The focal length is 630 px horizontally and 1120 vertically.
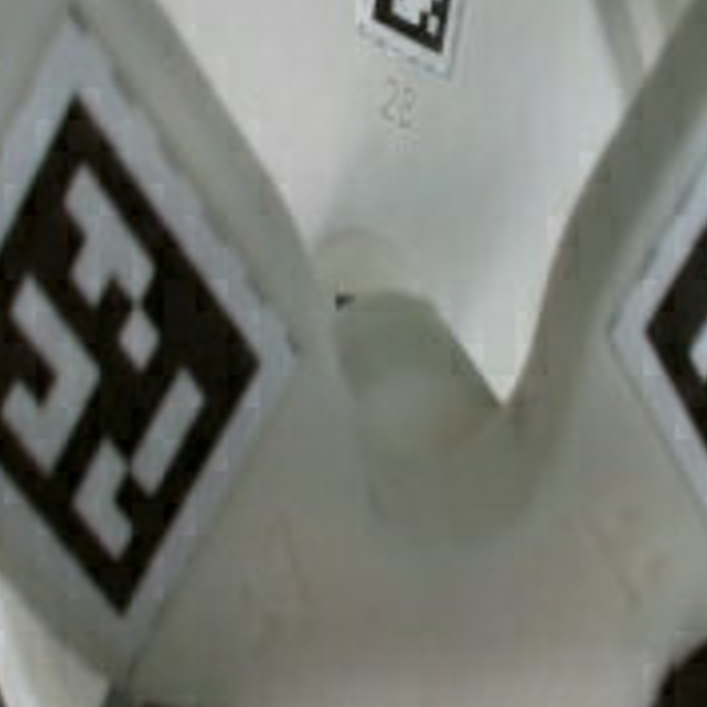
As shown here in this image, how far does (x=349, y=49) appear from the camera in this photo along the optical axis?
17.3cm

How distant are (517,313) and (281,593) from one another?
0.440ft

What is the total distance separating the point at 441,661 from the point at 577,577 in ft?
0.050

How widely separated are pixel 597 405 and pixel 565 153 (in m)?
0.129

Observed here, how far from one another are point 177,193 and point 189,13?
0.411 ft

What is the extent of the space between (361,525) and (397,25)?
12.6 cm

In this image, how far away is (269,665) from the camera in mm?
67

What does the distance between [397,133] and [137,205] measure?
0.130 meters

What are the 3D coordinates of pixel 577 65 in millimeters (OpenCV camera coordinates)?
(64, -46, 176)

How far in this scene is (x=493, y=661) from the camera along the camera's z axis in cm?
6.8

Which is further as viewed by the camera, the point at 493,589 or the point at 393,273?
the point at 393,273

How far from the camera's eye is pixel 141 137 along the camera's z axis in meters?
0.053

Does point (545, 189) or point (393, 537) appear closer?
point (393, 537)

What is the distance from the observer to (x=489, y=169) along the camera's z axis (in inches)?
7.05

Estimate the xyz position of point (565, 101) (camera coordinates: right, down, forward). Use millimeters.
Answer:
(61, -41, 177)

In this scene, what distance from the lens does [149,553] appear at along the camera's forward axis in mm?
61

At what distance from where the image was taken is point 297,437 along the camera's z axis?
6.0cm

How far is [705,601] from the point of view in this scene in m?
0.067

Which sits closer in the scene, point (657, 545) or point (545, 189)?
point (657, 545)

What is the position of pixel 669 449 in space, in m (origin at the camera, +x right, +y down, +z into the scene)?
(0.032, 0.005, 0.062)

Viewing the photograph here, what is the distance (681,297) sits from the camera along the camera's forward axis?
2.29 inches
